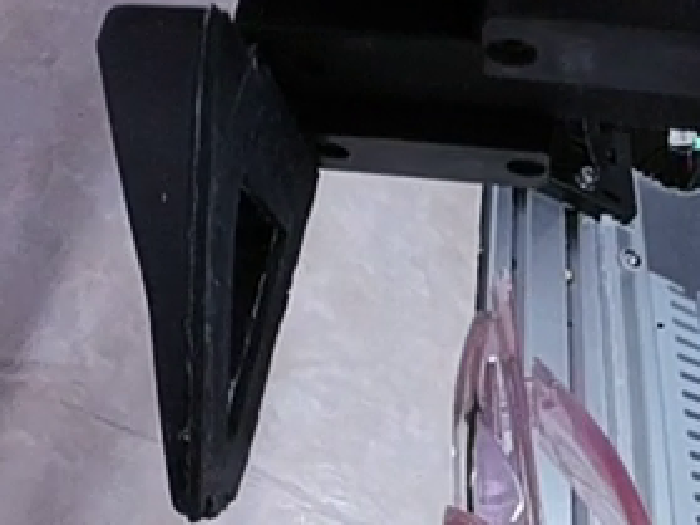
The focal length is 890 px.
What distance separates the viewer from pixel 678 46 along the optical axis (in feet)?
0.381

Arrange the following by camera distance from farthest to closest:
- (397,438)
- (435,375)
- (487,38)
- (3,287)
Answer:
1. (435,375)
2. (397,438)
3. (3,287)
4. (487,38)

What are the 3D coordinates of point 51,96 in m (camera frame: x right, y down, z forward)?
(-0.116, -0.061, 0.324)

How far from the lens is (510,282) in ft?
1.225

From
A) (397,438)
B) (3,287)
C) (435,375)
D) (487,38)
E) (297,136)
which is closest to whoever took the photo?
(487,38)

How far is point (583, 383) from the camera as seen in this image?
351 millimetres

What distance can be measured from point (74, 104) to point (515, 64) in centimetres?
23.9

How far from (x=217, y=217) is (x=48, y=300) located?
163 mm

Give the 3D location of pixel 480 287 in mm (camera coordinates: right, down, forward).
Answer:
(54, 10, 364)

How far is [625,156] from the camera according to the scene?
0.456 meters

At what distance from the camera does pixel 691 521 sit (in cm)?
32.8

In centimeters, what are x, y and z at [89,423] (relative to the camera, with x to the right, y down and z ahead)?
(-7.9, 4.8, 25.6)

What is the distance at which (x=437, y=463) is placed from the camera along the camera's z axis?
0.993 feet

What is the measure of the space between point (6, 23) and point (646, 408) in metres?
0.309

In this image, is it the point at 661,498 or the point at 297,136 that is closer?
the point at 297,136

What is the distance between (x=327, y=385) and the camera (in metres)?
0.303

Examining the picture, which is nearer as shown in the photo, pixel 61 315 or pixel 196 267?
pixel 196 267

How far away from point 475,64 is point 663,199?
1.153ft

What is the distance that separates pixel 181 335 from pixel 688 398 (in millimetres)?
304

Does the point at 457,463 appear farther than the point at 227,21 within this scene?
Yes

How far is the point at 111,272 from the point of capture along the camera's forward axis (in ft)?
0.957

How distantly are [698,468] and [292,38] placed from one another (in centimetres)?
28.5

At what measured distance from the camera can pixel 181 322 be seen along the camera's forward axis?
13.1cm
